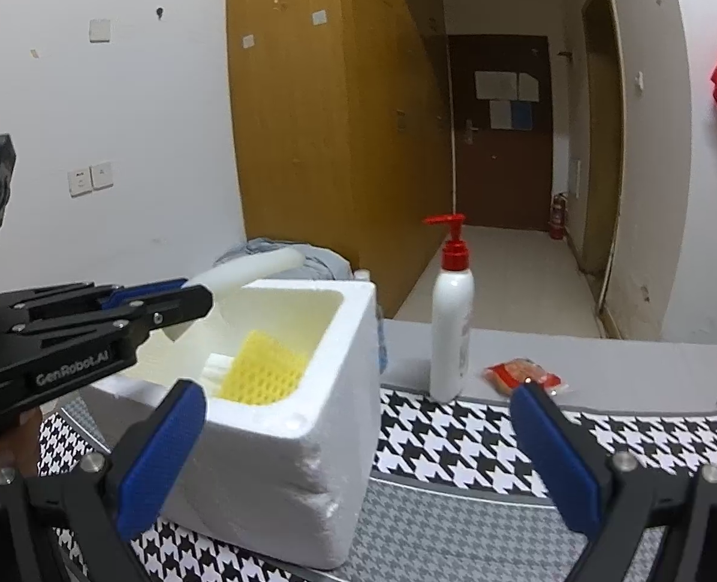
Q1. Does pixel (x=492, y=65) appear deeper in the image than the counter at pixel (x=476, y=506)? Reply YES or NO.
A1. YES

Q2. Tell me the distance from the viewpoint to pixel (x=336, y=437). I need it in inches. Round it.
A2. 7in

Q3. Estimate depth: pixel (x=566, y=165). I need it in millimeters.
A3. 3103mm

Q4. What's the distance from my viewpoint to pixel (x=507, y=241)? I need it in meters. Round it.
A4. 3.24m

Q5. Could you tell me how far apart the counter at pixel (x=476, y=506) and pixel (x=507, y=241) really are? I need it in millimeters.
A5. 3315mm

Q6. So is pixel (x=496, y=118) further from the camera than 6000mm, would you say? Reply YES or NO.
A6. NO

